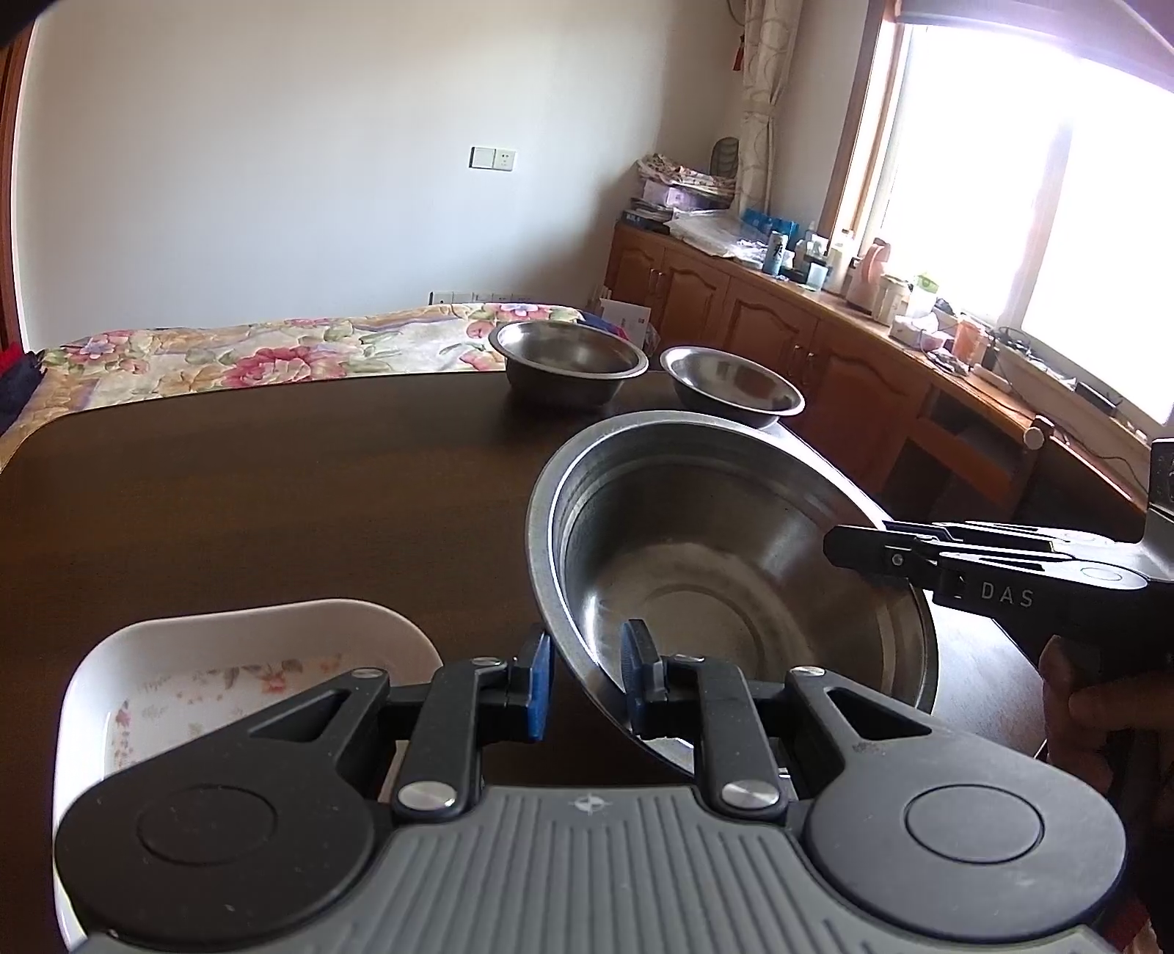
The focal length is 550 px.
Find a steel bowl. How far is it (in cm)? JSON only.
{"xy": [577, 376], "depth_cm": 38.1}
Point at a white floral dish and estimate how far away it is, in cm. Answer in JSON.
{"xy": [156, 684], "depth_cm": 14.9}
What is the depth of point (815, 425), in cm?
136.3
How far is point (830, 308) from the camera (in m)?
1.268
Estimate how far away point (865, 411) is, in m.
1.222
